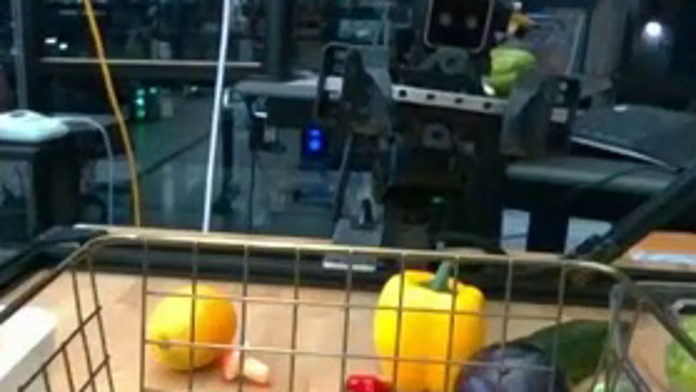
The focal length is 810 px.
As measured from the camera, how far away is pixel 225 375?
21.33 inches

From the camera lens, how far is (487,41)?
0.60 metres

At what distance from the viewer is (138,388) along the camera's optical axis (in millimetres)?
517

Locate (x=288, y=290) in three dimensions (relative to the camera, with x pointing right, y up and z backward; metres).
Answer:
(-0.055, -0.087, -0.727)

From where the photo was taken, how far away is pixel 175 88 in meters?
3.39

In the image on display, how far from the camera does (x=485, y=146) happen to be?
598mm

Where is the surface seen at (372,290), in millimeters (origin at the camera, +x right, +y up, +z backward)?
(21, -87, -735)

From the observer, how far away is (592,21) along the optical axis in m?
1.52

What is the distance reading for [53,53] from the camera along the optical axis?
10.332ft

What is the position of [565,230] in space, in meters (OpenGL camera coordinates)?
(0.274, -0.048, -1.061)

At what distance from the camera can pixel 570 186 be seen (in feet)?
3.42

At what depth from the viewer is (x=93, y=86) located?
3177mm

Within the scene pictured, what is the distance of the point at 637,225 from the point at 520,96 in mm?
320

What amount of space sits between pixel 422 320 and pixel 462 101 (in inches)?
6.40

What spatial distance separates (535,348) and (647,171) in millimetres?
606
